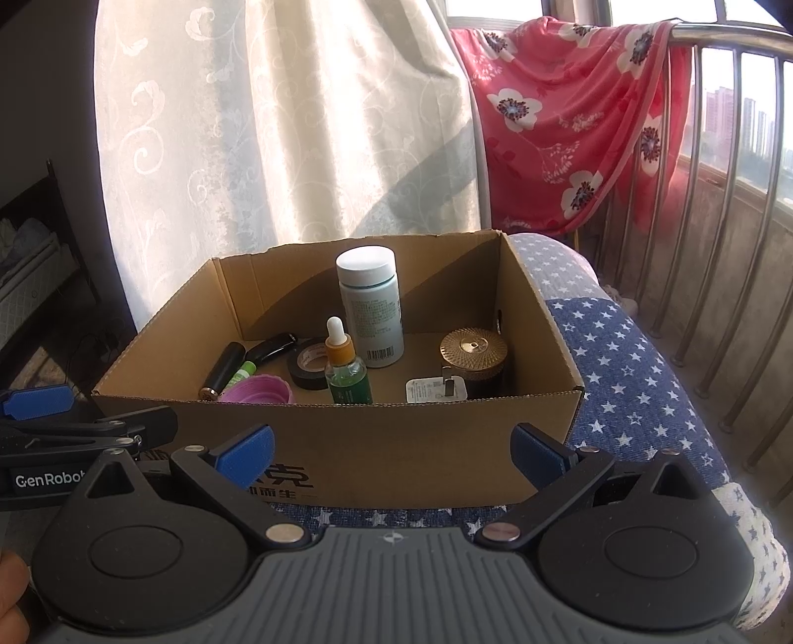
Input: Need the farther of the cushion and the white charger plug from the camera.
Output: Out of the cushion and the white charger plug, the one further from the camera is the cushion.
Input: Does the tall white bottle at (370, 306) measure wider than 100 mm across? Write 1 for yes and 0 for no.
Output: 0
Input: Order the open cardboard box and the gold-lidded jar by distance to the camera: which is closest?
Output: In the comparison between the open cardboard box and the gold-lidded jar, the closer to the camera is the open cardboard box.
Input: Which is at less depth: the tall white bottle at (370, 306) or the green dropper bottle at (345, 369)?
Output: Out of the tall white bottle at (370, 306) and the green dropper bottle at (345, 369), closest to the camera is the green dropper bottle.
